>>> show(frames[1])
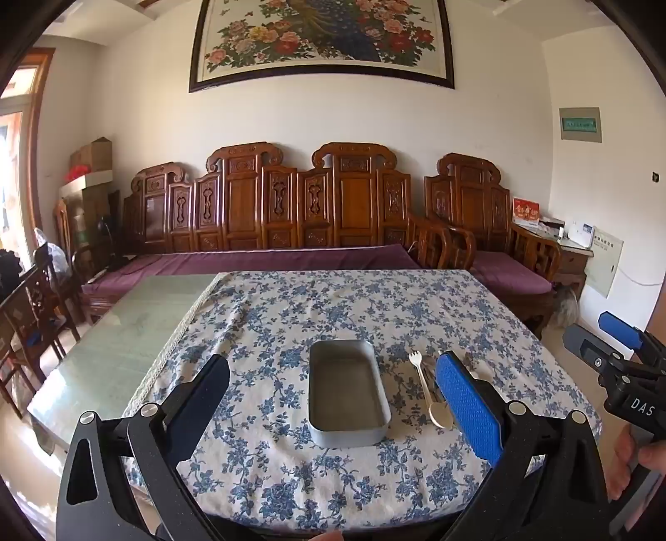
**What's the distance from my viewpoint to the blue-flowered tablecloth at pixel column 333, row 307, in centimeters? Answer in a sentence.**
The blue-flowered tablecloth at pixel column 333, row 307 has a depth from the camera of 70.6 cm.

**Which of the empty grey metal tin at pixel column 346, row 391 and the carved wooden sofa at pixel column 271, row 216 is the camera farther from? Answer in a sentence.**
Measured from the camera, the farther of the empty grey metal tin at pixel column 346, row 391 and the carved wooden sofa at pixel column 271, row 216 is the carved wooden sofa.

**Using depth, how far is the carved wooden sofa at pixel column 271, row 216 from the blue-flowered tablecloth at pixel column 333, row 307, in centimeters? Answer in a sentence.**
In the real scene, the carved wooden sofa at pixel column 271, row 216 and the blue-flowered tablecloth at pixel column 333, row 307 are separated by 99.5 cm, point to point.

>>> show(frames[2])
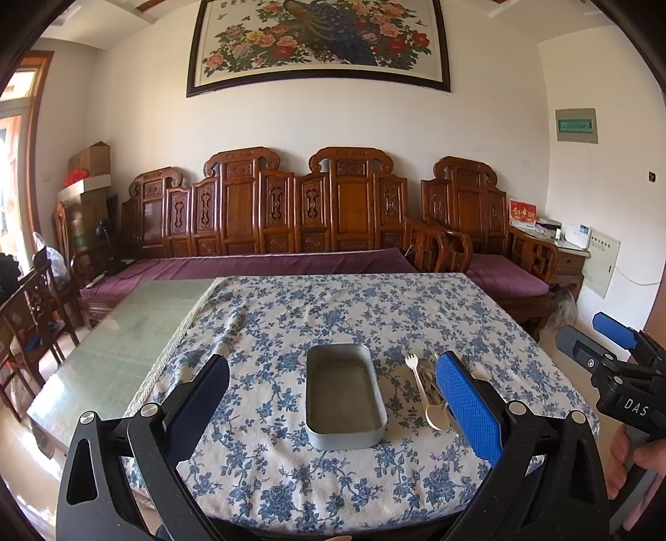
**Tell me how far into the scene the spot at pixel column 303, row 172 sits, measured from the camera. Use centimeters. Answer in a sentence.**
The spot at pixel column 303, row 172 appears at a camera distance of 148.9 cm.

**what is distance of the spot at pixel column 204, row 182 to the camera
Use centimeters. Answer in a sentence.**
The z-distance from the camera to the spot at pixel column 204, row 182 is 143.7 cm.

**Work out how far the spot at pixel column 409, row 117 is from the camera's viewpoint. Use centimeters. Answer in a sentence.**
The distance from the camera to the spot at pixel column 409, row 117 is 134.6 cm.

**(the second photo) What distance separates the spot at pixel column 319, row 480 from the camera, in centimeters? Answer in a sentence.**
The range from the camera to the spot at pixel column 319, row 480 is 28.7 cm.

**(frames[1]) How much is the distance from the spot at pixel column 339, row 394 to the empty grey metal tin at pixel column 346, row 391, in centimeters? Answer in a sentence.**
As the crow flies, the spot at pixel column 339, row 394 to the empty grey metal tin at pixel column 346, row 391 is 1.4 cm.

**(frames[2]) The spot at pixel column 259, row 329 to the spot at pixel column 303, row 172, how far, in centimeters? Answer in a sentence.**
distance from the spot at pixel column 259, row 329 to the spot at pixel column 303, row 172 is roughly 118.0 cm

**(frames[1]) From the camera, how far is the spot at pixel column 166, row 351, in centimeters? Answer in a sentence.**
From where the picture was taken, the spot at pixel column 166, row 351 is about 50.8 cm away.

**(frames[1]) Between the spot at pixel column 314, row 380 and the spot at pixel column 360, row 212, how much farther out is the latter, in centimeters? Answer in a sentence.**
The extra depth of the spot at pixel column 360, row 212 over the spot at pixel column 314, row 380 is 103.8 cm.

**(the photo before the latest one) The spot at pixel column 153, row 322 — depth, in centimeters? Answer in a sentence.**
Seen from the camera, the spot at pixel column 153, row 322 lies at a depth of 61.1 cm.

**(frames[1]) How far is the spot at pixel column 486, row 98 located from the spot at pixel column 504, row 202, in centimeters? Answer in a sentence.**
distance from the spot at pixel column 486, row 98 to the spot at pixel column 504, row 202 is roughly 79.9 cm

